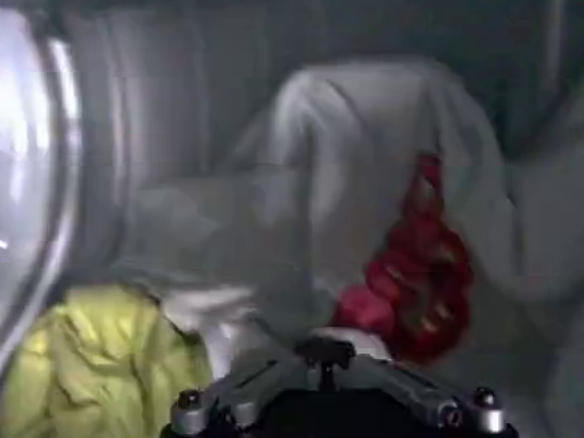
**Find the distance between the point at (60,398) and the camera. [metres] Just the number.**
0.316

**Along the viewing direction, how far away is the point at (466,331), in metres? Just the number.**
0.245

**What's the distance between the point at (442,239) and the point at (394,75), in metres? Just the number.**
0.102

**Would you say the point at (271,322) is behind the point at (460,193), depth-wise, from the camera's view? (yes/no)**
yes

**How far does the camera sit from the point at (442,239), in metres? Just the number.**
0.246

